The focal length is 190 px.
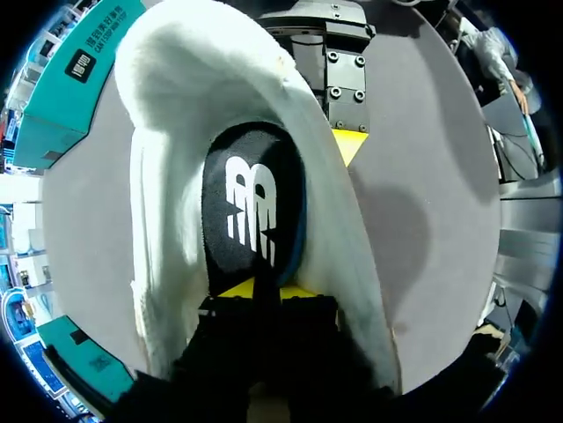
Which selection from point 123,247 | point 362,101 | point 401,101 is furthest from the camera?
point 123,247

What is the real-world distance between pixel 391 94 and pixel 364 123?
0.11 metres

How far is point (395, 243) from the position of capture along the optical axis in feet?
0.42

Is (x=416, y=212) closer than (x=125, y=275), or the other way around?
(x=416, y=212)

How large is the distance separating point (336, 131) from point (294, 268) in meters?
0.08

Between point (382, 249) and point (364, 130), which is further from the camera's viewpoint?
point (382, 249)

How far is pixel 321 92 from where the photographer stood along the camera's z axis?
82 millimetres

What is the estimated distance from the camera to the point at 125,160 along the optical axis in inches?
5.81

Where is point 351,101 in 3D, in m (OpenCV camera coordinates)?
(0.037, -0.052, 0.073)

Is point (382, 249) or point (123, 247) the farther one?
point (123, 247)

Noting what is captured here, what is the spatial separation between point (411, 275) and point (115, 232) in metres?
0.30

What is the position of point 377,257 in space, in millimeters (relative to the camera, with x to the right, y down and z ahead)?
(82, 37, 130)

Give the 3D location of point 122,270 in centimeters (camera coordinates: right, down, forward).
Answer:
(-17.3, 6.8, 15.0)

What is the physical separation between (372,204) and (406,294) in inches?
3.67

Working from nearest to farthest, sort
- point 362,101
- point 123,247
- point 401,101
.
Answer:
point 362,101
point 401,101
point 123,247

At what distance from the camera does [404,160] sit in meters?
0.13

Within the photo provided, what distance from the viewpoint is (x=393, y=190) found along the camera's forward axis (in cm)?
12.8

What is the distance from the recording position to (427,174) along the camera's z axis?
12.4 centimetres

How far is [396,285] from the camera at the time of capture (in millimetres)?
127

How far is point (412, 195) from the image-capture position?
0.13m

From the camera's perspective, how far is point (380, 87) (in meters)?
0.13
